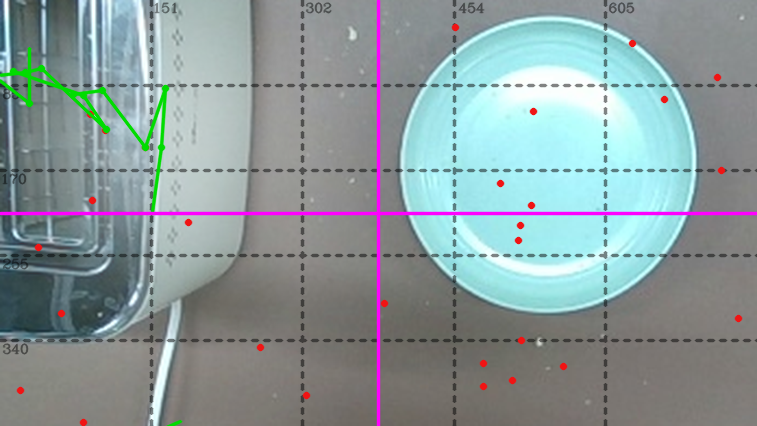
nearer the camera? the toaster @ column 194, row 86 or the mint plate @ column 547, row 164 The toaster is the nearer one.
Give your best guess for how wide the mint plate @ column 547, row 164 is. 201 mm, roughly.
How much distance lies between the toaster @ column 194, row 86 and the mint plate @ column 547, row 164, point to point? About 240 mm apart.
